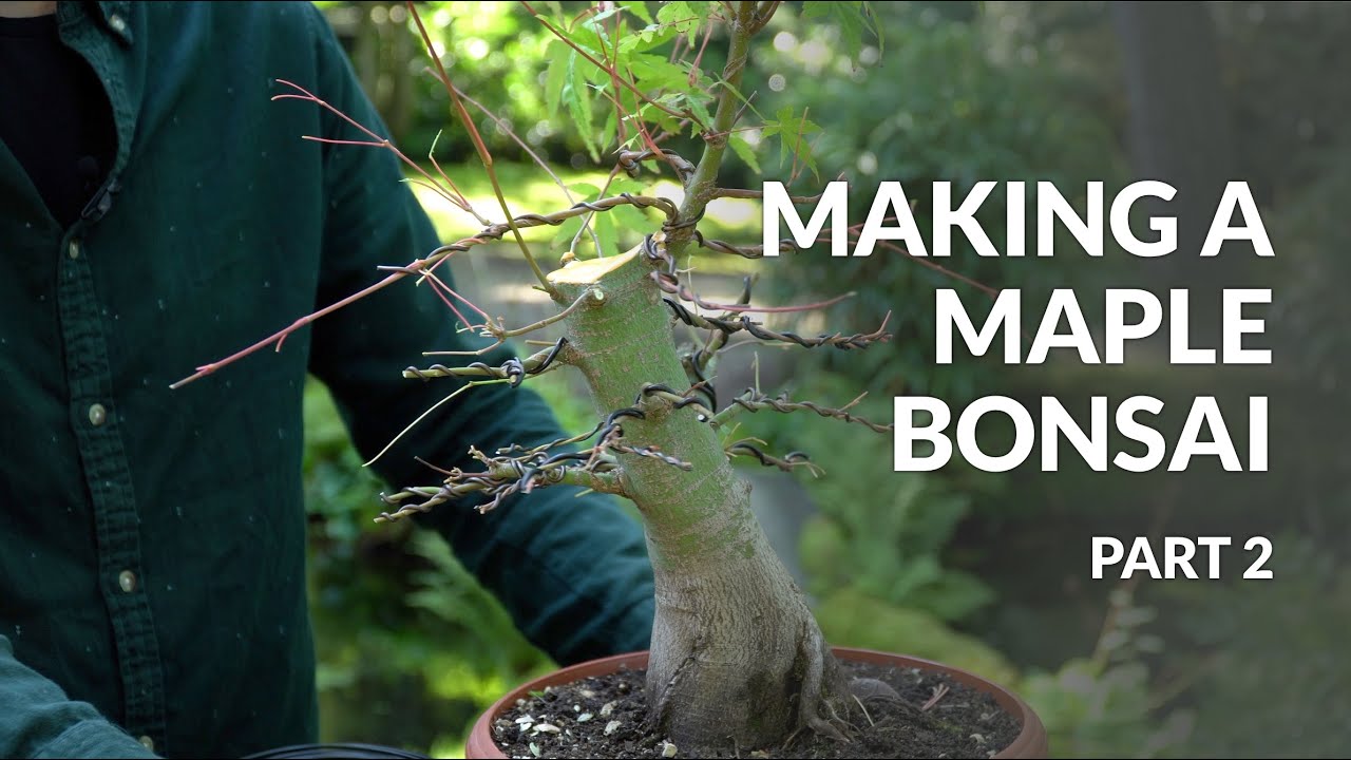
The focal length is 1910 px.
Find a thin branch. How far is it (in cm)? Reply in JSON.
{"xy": [790, 405], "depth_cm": 85.7}
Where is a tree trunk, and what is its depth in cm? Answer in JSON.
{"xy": [696, 538], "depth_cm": 88.1}
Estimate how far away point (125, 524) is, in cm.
111.8
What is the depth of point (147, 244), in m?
1.135
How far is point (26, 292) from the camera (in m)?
1.090
